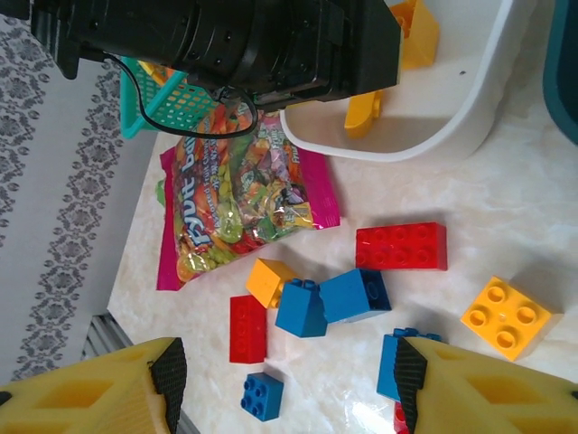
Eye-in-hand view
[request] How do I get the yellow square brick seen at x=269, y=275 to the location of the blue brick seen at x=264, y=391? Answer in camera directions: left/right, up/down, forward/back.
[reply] Left by 0.5 cm, down by 10.2 cm, back by 0.6 cm.
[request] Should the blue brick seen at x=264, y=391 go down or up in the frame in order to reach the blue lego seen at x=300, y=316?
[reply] Up.
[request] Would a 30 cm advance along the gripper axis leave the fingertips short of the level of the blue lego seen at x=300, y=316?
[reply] No.
